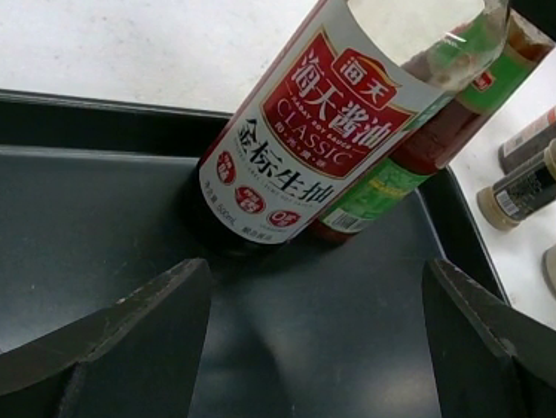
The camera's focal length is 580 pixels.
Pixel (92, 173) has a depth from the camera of 29.4 centimetres.
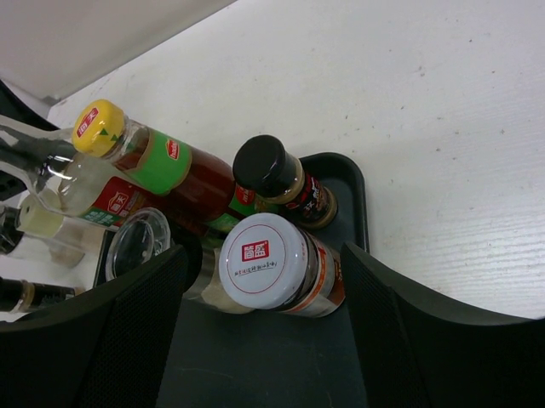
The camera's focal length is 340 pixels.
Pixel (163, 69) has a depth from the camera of 54.9 centimetres.
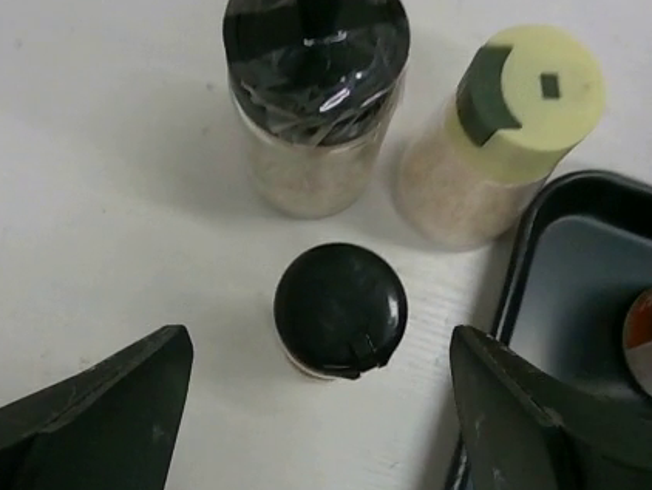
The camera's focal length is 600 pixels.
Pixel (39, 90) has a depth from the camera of 30.6 centimetres.
